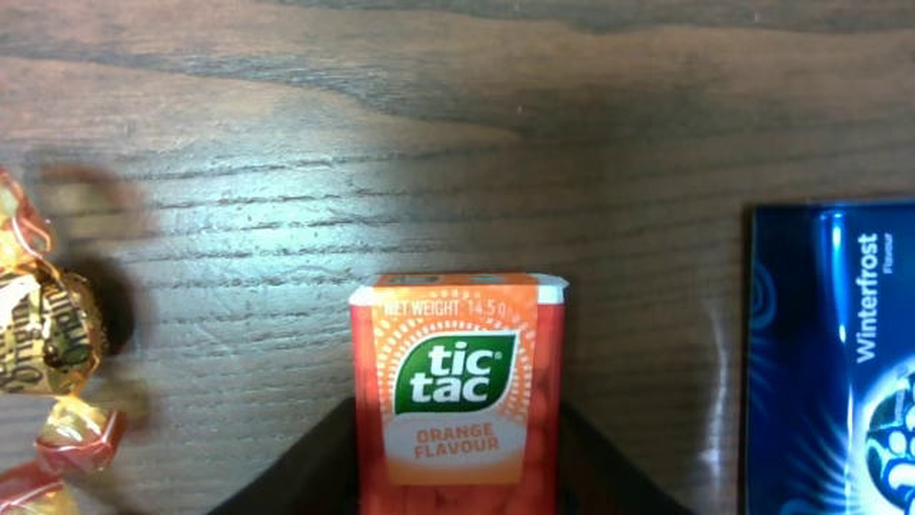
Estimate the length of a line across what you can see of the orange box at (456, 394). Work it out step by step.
Real size: about 3.5 cm
Edge pixels: (356, 394), (558, 394)
Size in the image = 558 - 356 = 202 px
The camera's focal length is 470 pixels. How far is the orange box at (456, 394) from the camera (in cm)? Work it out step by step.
Depth = focal length * real size / size in the image = 470 * 3.5 / 202 = 8.1 cm
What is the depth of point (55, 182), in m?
0.091
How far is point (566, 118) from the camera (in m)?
0.094
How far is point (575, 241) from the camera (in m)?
0.096
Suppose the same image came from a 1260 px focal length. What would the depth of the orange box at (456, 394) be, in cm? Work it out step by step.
Depth = focal length * real size / size in the image = 1260 * 3.5 / 202 = 21.8 cm
